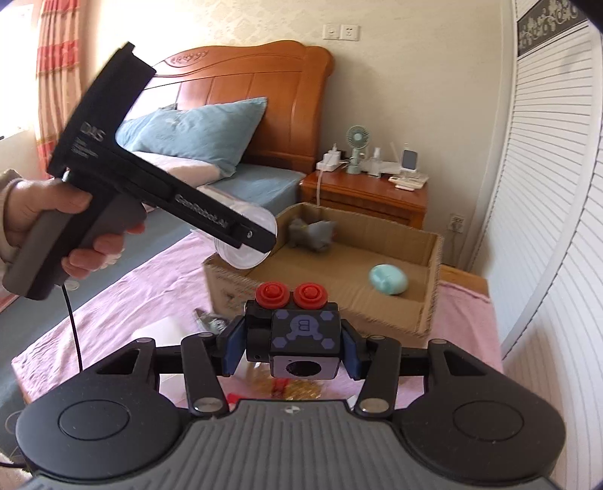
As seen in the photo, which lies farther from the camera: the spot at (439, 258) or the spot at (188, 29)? The spot at (188, 29) is more distant.
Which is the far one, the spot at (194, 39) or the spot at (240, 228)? The spot at (194, 39) is farther.
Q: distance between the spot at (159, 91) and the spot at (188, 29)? Roughly 0.46 meters.
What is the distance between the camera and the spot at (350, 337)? The spot at (350, 337) sits about 0.11 meters away.
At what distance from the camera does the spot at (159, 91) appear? Roughly 1.42 meters from the viewpoint.
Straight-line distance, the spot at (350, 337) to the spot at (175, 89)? That's roughly 1.79 meters.
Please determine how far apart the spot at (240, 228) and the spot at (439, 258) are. 0.29 meters
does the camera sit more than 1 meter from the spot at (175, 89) Yes.
